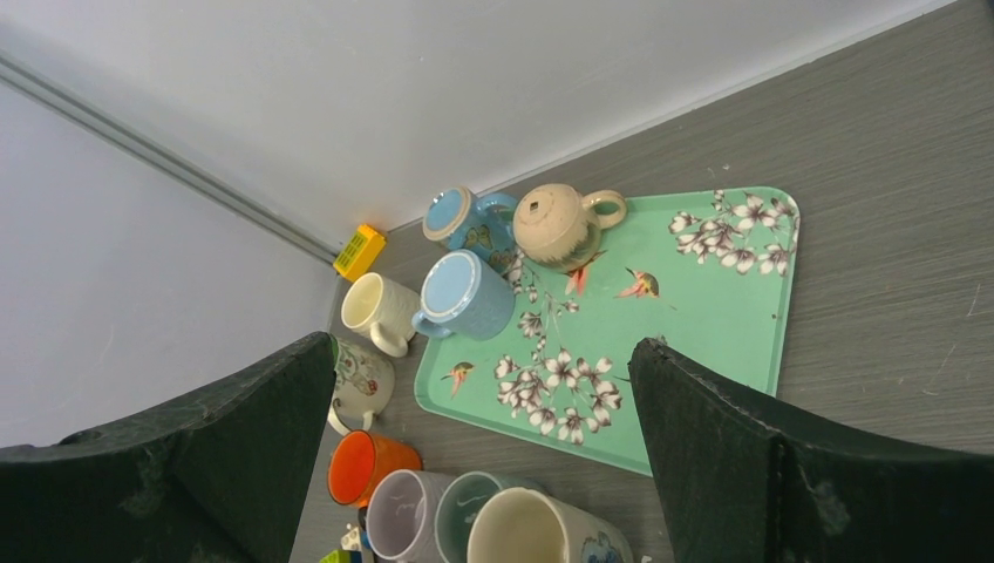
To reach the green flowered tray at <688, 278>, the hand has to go right.
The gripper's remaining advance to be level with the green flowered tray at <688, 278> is 271 mm.
